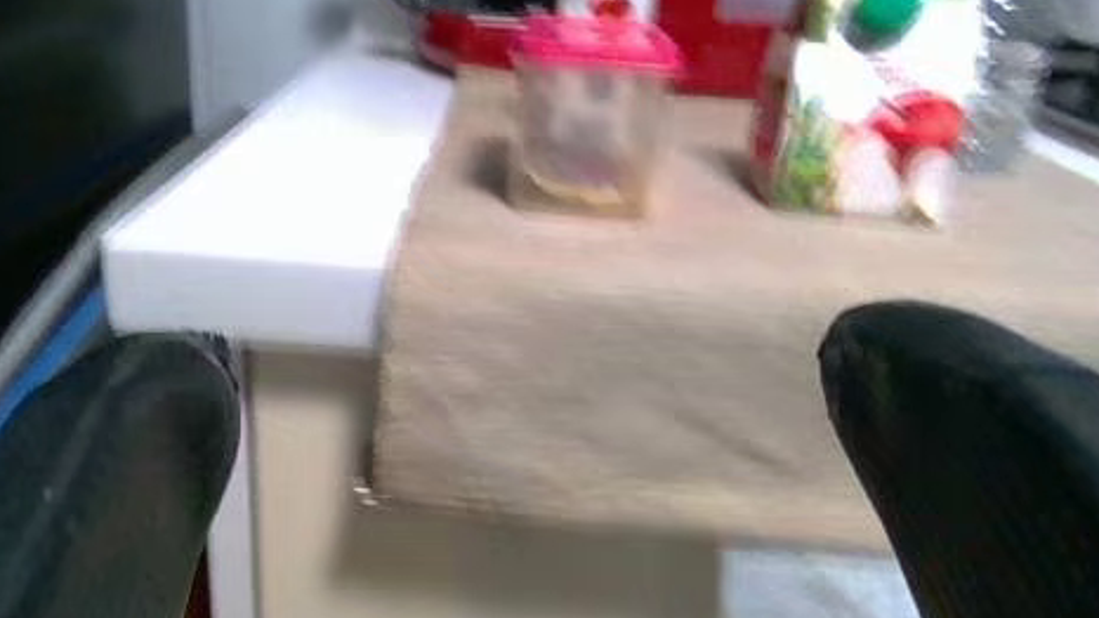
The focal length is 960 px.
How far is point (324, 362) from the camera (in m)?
0.341
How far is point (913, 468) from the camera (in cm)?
8.5
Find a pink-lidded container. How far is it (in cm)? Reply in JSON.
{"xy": [593, 74], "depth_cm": 34.1}
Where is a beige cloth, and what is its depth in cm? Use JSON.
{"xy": [586, 369], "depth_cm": 31.2}
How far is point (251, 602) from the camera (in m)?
0.382
